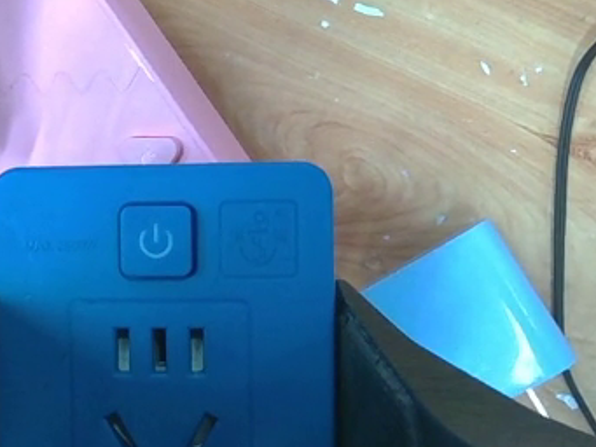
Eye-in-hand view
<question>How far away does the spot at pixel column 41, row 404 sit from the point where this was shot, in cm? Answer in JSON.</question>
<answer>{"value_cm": 12.4}</answer>
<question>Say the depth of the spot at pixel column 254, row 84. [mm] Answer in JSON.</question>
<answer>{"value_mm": 233}</answer>
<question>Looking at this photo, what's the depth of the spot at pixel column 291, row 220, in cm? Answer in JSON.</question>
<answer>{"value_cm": 12.4}</answer>
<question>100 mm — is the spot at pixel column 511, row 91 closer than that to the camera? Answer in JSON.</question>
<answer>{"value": false}</answer>
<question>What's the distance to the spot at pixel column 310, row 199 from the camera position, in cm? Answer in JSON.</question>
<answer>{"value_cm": 12.4}</answer>
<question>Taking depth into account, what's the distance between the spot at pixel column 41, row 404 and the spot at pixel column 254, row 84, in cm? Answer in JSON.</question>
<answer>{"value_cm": 13.6}</answer>
